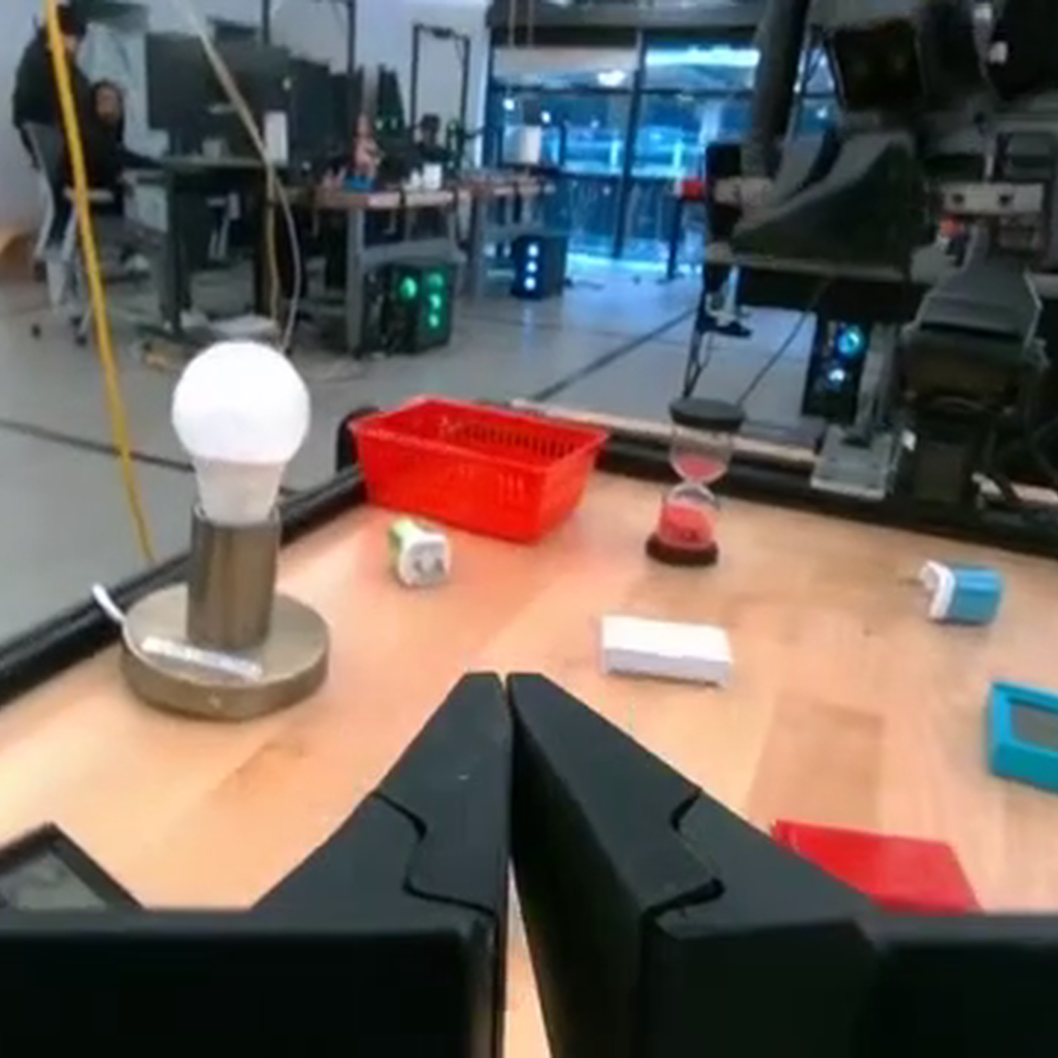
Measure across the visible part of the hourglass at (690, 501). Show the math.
Real size ~ 10.4 cm
Opposite edges: (680, 566), (708, 401)
Size in pixels = sqrt((708 - 680)**2 + (566 - 401)**2) = 167 px
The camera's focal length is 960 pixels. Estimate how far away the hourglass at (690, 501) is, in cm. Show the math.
Depth = focal length * real size / size in pixels = 960 * 10.4 / 167 = 59.8 cm
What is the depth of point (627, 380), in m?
3.797
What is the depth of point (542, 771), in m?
0.082
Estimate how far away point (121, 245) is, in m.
4.361
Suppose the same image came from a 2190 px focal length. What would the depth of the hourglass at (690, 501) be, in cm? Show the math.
Depth = focal length * real size / size in pixels = 2190 * 10.4 / 167 = 136.4 cm
